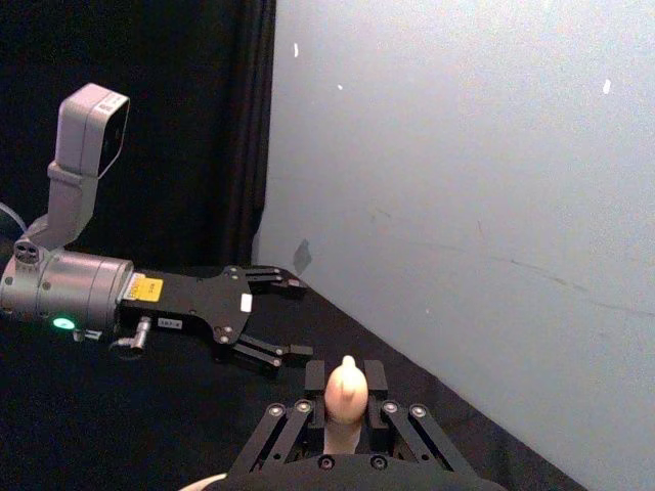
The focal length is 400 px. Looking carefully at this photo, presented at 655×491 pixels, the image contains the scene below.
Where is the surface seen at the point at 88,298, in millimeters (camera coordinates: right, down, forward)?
(-168, 37, 285)

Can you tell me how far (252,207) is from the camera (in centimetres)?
94.3

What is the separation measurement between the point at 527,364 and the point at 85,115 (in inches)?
17.56

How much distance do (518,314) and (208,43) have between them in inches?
31.34

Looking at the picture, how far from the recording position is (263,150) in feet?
3.019

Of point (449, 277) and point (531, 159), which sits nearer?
point (531, 159)

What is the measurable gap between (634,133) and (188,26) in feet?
2.654

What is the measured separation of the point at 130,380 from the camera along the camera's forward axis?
42.4 cm

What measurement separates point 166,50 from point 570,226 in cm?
80.1

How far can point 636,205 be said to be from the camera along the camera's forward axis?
341mm

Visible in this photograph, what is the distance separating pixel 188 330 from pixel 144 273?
0.196 ft

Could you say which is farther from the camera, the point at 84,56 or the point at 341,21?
the point at 84,56

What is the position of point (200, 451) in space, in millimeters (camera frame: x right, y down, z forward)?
(-108, 178, 345)

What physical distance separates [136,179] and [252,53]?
1.203 ft

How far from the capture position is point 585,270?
1.230ft

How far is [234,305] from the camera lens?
12.61 inches

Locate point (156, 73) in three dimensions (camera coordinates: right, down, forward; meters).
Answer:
(-0.344, -0.352, 0.815)

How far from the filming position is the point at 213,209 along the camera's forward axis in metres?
0.947

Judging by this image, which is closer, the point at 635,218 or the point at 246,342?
the point at 246,342

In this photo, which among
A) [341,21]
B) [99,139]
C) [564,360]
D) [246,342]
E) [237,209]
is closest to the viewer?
[99,139]

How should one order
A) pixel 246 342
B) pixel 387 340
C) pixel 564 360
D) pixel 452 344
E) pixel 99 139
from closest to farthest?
pixel 99 139, pixel 246 342, pixel 564 360, pixel 452 344, pixel 387 340

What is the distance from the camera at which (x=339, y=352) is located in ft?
1.797

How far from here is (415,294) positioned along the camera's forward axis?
55.7 centimetres
